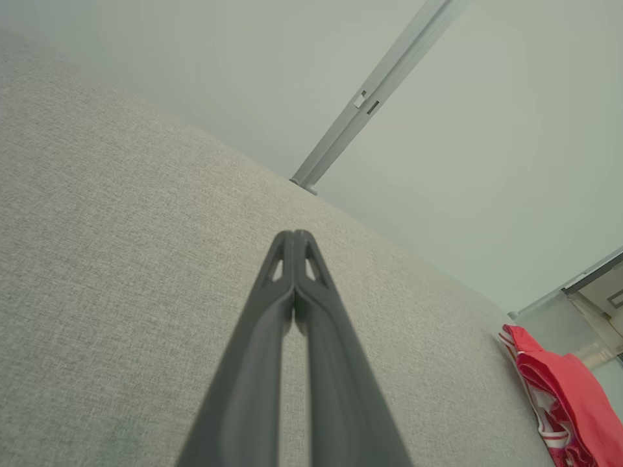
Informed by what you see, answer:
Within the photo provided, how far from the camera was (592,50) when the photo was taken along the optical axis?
68.2cm

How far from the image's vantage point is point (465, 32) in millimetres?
643

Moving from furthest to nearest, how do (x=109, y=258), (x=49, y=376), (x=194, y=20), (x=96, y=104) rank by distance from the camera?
(x=194, y=20) → (x=96, y=104) → (x=109, y=258) → (x=49, y=376)

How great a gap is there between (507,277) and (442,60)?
76.1cm

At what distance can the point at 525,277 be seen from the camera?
1.103 meters

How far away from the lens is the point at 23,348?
0.140 meters

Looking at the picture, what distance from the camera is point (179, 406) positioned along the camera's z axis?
0.172 m

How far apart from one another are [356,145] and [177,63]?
0.436m

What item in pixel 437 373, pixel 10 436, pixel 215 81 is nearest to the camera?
pixel 10 436

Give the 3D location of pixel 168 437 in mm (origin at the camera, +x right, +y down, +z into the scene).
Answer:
(-75, 107, 160)

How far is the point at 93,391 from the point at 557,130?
3.301ft

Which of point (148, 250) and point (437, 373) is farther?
point (437, 373)

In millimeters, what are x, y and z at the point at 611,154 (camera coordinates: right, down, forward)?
(771, -203, 841)

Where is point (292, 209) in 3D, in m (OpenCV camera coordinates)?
(-0.024, -0.031, 0.397)

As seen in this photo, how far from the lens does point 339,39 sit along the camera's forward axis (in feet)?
2.025

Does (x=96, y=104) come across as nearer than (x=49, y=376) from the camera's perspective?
No

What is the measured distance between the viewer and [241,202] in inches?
12.99

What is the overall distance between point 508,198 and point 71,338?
3.307 feet

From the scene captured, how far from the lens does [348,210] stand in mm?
885

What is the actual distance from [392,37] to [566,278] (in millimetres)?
1016

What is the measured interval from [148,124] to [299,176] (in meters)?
0.493

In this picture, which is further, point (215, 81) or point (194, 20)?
point (215, 81)

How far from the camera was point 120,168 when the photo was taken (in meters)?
0.254
